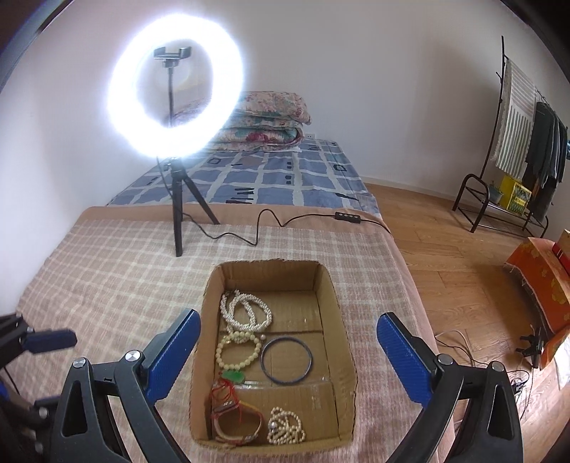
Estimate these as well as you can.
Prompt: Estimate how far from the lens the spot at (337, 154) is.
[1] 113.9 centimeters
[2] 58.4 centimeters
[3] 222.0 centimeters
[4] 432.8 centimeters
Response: [1] 113.9 centimeters

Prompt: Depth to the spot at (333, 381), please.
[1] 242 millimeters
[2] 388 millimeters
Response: [1] 242 millimeters

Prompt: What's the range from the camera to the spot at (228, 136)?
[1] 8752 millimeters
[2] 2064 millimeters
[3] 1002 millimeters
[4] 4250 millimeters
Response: [3] 1002 millimeters

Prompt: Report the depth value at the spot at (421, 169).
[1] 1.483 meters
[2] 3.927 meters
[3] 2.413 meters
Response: [1] 1.483 meters

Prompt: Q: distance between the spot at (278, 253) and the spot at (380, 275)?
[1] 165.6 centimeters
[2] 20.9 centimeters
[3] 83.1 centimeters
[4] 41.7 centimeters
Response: [2] 20.9 centimeters

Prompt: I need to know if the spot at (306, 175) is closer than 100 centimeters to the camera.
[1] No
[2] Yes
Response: [2] Yes

